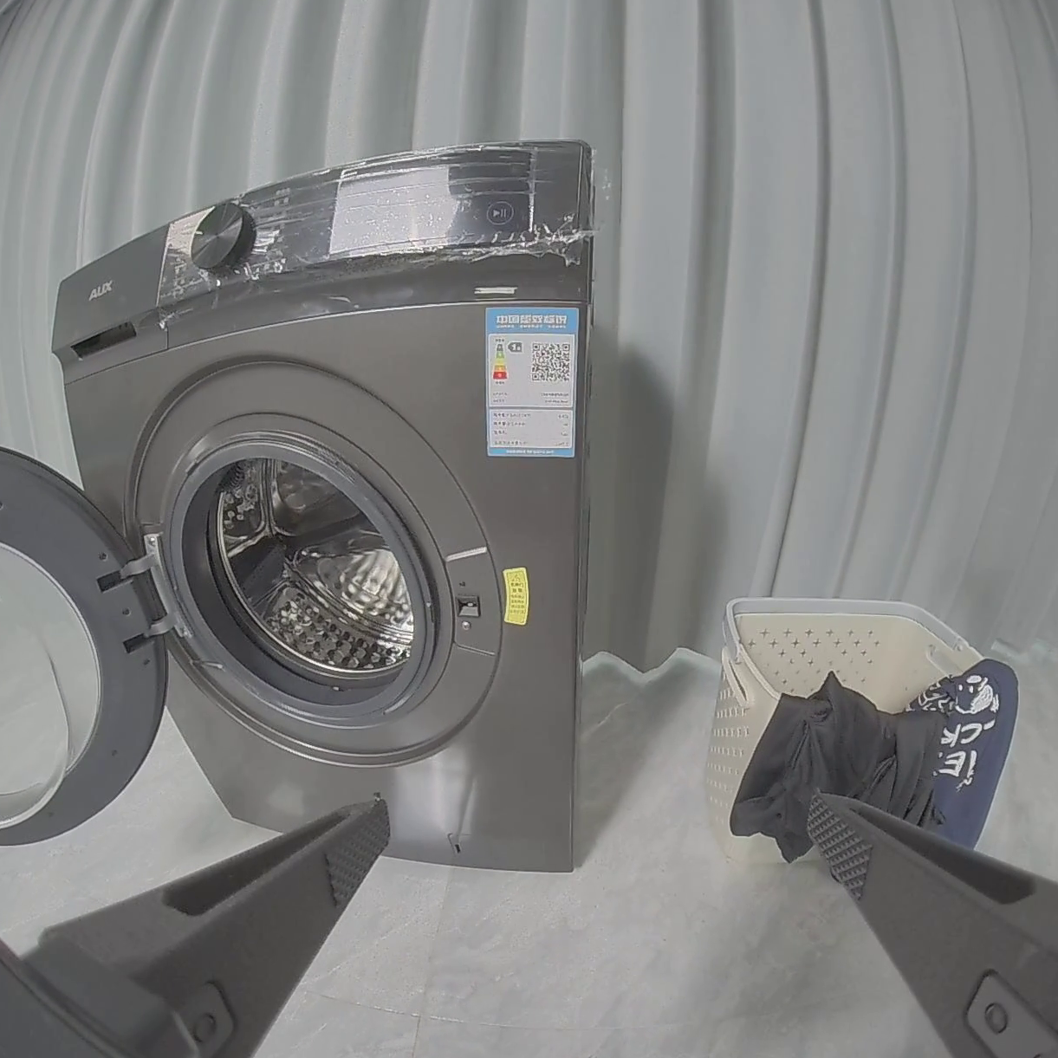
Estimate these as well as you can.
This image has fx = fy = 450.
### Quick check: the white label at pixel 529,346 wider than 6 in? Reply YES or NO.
NO

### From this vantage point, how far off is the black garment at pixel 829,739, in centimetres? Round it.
Its depth is about 42 cm.

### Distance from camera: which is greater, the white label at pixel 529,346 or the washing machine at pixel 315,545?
The farther one is the washing machine.

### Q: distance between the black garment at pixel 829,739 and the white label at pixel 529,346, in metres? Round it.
Around 0.46 m.

